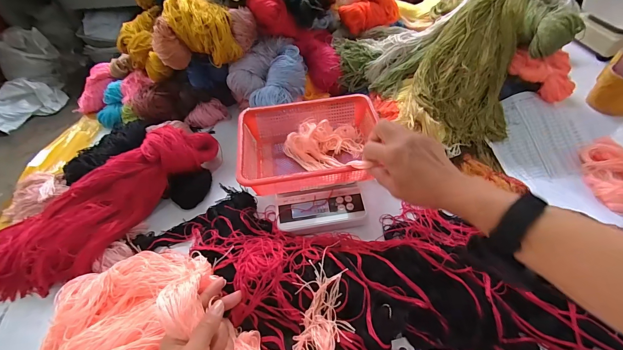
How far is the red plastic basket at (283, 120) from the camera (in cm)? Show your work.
Edge pixels: (237, 136), (379, 119)
Real size ≈ 26.1 cm
Apparent size = √((379 - 237)² + (136 - 119)²) = 143 px
Focal length ≈ 290 px
Distance from the camera = focal length × real size / apparent size = 290 × 26.1 / 143 = 52.9 cm
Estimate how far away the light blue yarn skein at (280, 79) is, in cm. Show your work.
Edge pixels: (293, 44), (253, 107)
Real size ≈ 15.7 cm
Apparent size = √((293 - 253)² + (107 - 44)²) = 75 px
Distance from the camera = focal length × real size / apparent size = 290 × 15.7 / 75 = 60.7 cm
